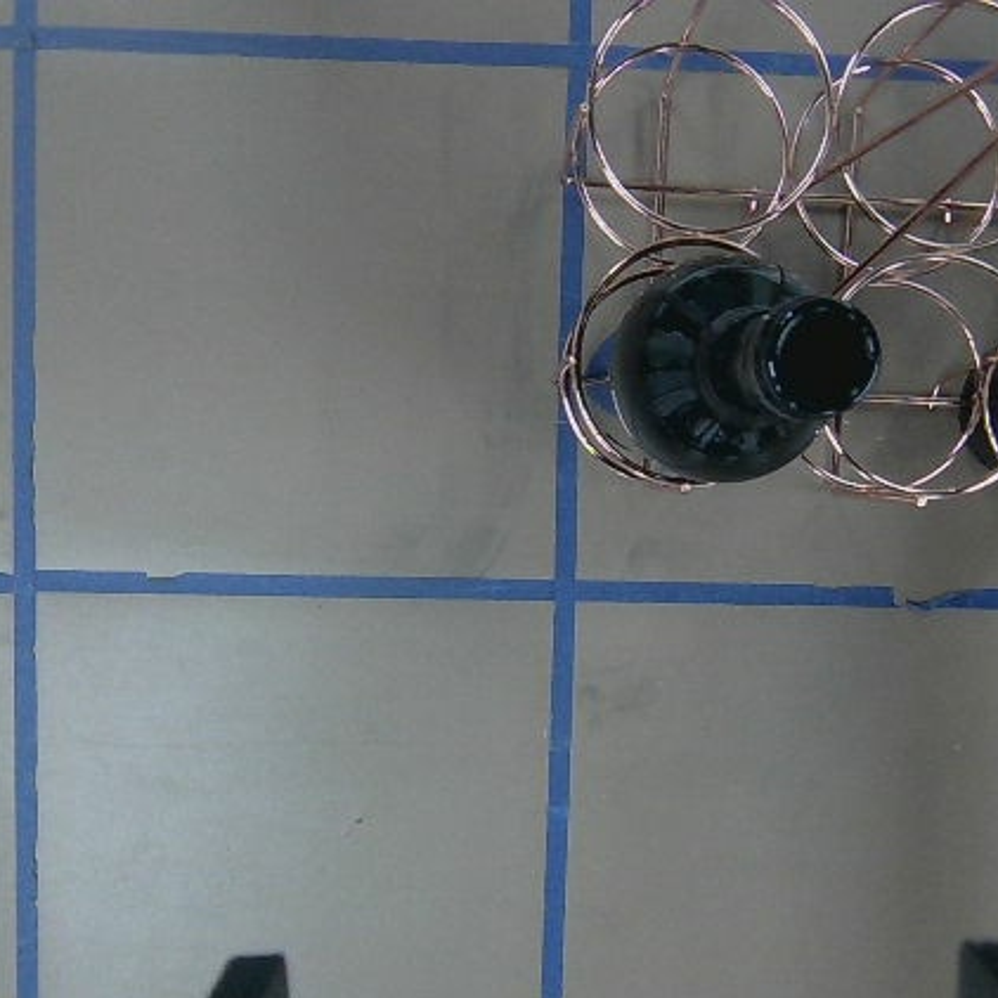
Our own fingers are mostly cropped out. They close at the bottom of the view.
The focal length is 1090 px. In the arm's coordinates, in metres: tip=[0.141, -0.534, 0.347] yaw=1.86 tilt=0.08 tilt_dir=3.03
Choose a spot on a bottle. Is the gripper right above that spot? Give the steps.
Bottle: pixel (736, 365)
Where the gripper would land: (541, 676)
Gap right in the picture ≈ 0.042 m
Gap up in the picture ≈ 0.106 m
Picture right, in the arm's axes = (cos(yaw), sin(yaw)) = (cos(1.86), sin(1.86)) = (-0.285, 0.958)
Picture up, in the arm's axes = (-sin(yaw), cos(yaw)) = (-0.958, -0.285)
Move = gap right × picture right + gap up × picture up = 0.042 × (-0.285, 0.958) + 0.106 × (-0.958, -0.285) = (-0.114, 0.010) m
Goal = tip + move = (0.141, -0.534) + (-0.114, 0.010) = (0.027, -0.524) m
Distance to move = √((-0.114)² + 0.010²) = 0.114 m
Lined up (within 0.02 m)? 0.114 ≥ 0.02, so no
